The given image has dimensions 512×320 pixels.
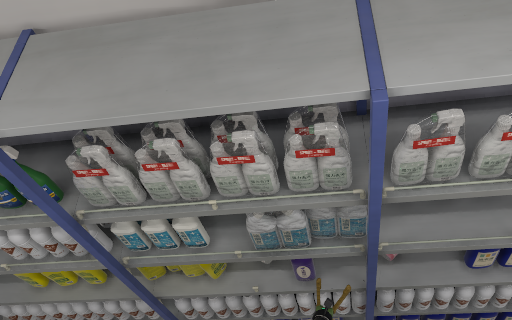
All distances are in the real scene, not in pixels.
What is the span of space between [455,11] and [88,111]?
0.844 m

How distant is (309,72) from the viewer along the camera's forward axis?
3.270ft

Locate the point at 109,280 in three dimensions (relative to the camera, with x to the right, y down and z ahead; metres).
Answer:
(-0.645, 0.531, 2.055)

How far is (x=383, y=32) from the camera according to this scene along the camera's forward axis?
1.026 metres

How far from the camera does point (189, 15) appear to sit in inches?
46.91

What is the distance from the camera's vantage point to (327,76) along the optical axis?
98.0 cm

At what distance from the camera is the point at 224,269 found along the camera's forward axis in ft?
6.481

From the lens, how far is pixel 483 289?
1.895 meters

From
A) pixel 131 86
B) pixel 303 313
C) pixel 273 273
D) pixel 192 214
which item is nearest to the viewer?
pixel 131 86

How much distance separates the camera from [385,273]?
1.851m

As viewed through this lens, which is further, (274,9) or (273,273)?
(273,273)

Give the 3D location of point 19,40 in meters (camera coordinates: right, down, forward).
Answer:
(-0.640, -0.323, 1.262)

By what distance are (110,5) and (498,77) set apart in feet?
3.138

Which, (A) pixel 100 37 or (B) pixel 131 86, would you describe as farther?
(A) pixel 100 37

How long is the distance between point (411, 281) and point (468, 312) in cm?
44.5

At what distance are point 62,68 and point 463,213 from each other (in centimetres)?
131.7

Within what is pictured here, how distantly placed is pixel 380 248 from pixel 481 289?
664mm

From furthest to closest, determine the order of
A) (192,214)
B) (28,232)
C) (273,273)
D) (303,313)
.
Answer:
(303,313)
(273,273)
(28,232)
(192,214)

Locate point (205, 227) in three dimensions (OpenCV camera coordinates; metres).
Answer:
(-0.187, 0.250, 1.725)

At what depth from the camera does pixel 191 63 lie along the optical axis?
108.3 centimetres

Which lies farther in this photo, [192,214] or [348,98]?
[192,214]

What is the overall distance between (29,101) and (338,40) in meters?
0.737

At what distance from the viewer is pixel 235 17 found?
115.2 cm
